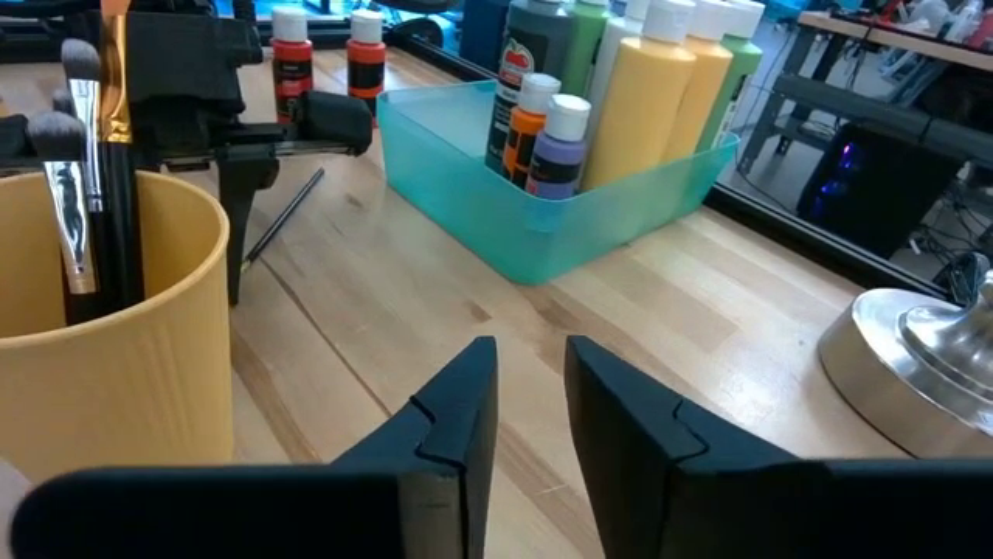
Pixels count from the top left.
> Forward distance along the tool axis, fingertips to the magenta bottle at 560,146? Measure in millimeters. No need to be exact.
234 mm
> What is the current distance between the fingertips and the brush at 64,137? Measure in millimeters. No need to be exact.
153 mm
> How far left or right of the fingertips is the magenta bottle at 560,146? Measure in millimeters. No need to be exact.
right 32 mm
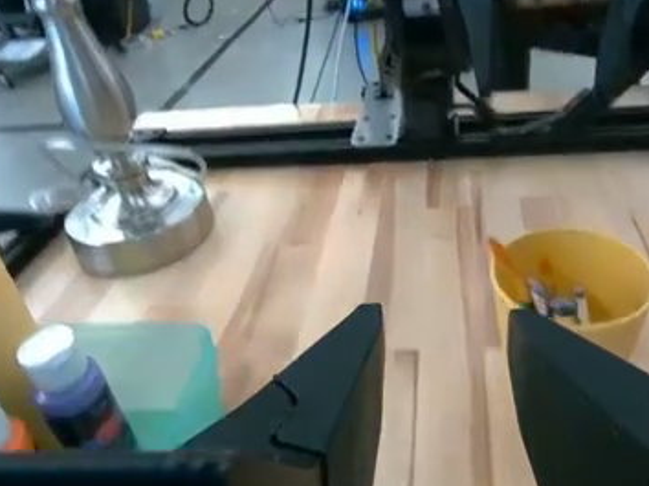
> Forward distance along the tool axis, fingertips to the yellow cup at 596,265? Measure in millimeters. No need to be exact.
211 mm
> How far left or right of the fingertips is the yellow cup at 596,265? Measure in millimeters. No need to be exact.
right 104 mm
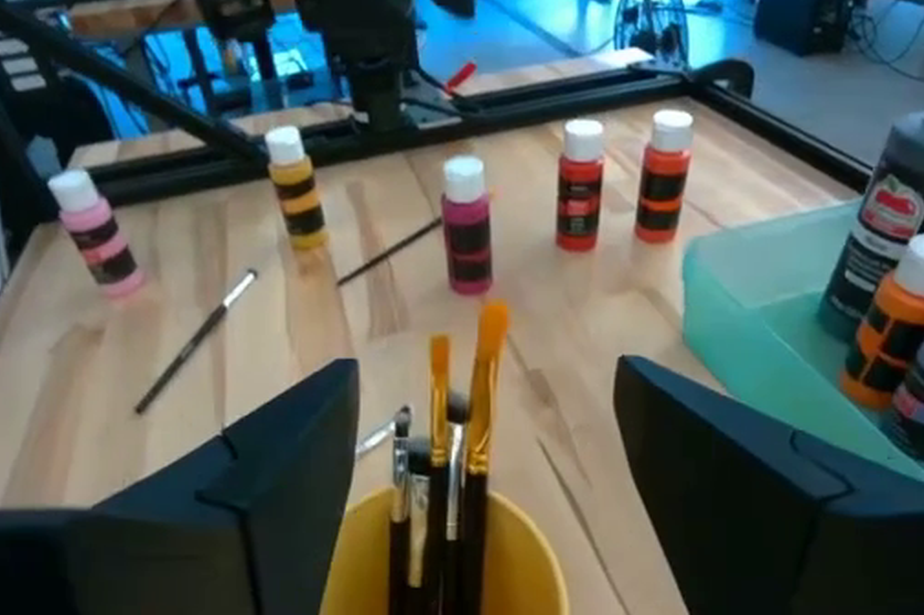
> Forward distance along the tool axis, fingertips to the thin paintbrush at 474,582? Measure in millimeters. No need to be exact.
46 mm
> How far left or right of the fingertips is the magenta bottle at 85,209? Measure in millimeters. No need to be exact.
left 275 mm
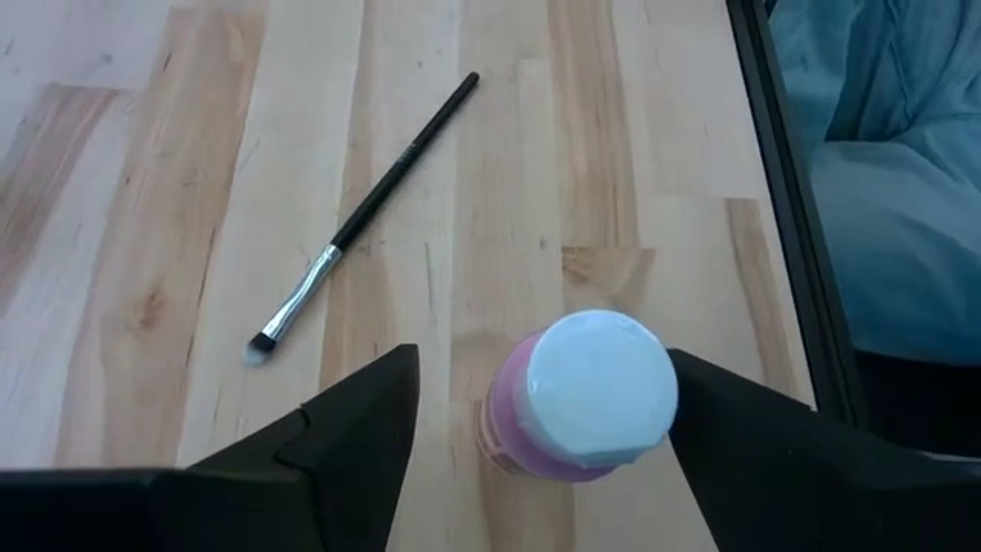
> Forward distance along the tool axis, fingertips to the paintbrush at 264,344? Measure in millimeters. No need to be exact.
60 mm
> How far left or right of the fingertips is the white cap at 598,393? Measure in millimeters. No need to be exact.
right 7 mm
